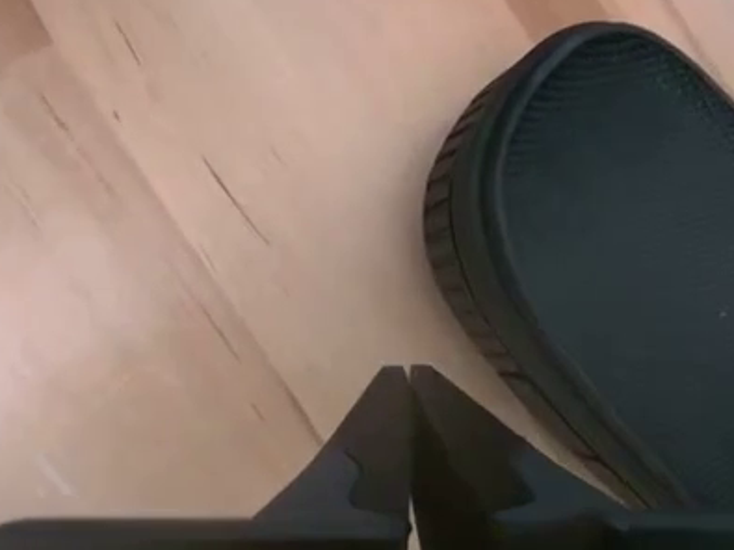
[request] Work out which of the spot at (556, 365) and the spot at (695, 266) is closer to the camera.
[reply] The spot at (556, 365) sits closer.
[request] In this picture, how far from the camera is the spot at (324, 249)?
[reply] About 144 millimetres from the camera.
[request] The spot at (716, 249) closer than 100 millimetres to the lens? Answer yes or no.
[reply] no
